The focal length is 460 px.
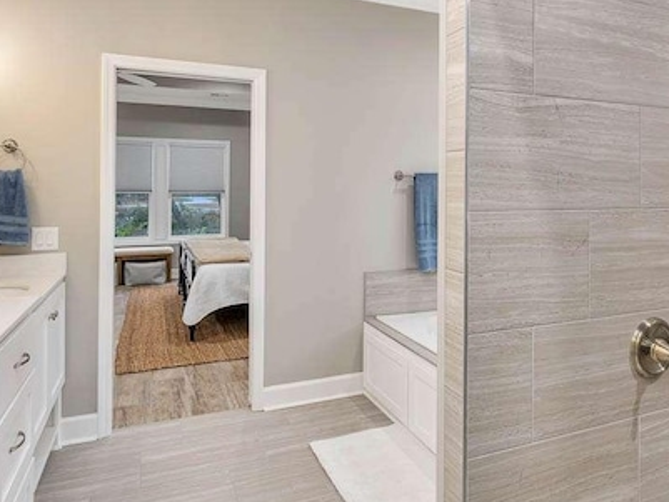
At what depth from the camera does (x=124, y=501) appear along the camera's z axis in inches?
83.7

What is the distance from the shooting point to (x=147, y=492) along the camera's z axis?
2.19 meters

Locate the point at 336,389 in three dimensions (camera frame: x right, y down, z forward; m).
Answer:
(0.01, 0.93, 3.17)

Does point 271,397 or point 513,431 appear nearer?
point 513,431

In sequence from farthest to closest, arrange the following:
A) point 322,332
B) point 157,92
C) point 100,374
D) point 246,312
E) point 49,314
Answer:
point 157,92 > point 246,312 > point 322,332 > point 100,374 > point 49,314

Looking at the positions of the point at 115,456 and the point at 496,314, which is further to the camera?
the point at 115,456

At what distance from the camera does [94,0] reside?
245cm

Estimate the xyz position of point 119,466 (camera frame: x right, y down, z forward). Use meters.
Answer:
(-1.09, 1.08, 2.39)

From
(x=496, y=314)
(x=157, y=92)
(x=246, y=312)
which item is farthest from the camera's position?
(x=157, y=92)

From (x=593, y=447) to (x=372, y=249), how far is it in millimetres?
2139

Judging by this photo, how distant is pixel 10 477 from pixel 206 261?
2891mm

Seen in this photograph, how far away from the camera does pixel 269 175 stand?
9.47 feet

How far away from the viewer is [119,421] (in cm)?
283

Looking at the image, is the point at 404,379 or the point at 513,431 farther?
the point at 404,379

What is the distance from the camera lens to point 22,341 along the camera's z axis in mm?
1626

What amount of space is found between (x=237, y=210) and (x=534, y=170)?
22.2ft

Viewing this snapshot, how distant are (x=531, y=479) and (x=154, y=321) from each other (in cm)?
455

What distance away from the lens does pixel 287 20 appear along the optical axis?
2841mm

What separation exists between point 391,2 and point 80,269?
2.62 m

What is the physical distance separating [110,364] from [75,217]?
0.86 m

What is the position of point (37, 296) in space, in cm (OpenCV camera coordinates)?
(-122, 18, 189)

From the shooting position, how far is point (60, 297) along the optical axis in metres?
2.43

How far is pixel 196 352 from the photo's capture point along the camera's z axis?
13.2 feet
